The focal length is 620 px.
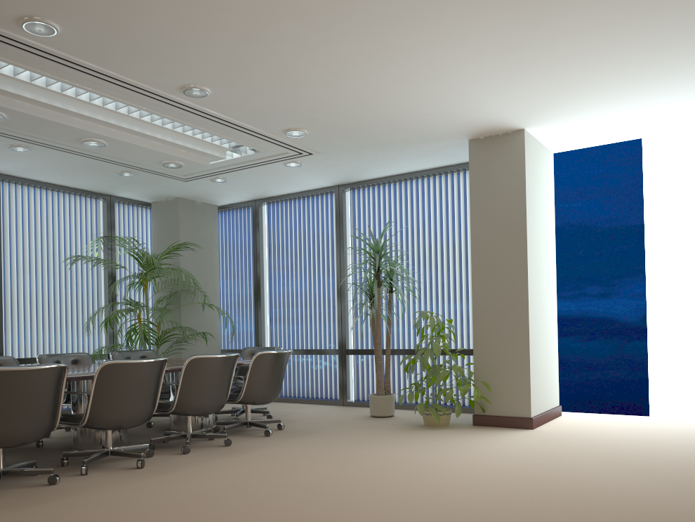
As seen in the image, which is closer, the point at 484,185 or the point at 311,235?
the point at 484,185

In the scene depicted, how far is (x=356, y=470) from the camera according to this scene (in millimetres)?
4461

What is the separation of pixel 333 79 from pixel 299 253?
4.31 m

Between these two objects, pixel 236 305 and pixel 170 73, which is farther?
pixel 236 305

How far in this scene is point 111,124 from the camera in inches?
226

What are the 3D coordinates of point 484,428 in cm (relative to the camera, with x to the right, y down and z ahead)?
(141, 172, 624)

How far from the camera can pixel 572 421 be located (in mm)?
6539

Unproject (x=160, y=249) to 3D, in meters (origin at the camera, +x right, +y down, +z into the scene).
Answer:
(-2.80, -0.16, 9.35)

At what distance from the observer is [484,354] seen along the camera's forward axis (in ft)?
21.2

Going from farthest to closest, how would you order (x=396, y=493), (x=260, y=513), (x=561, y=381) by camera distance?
(x=561, y=381), (x=396, y=493), (x=260, y=513)

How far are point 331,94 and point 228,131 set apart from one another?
139 centimetres

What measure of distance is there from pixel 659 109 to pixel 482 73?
2.08 meters

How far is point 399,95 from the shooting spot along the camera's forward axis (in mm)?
5477

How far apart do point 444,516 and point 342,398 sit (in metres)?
5.13

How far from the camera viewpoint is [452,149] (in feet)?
23.4

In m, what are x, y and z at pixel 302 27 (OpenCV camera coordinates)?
(-0.29, -1.53, 4.27)

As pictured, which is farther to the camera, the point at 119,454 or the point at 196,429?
the point at 196,429

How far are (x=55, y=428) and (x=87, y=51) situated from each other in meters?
2.69

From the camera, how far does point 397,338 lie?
8158 millimetres

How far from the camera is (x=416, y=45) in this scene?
4.56 meters

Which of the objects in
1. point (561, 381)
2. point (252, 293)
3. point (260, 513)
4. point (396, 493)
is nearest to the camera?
point (260, 513)

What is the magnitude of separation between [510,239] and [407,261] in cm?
159

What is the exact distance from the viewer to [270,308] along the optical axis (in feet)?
30.8
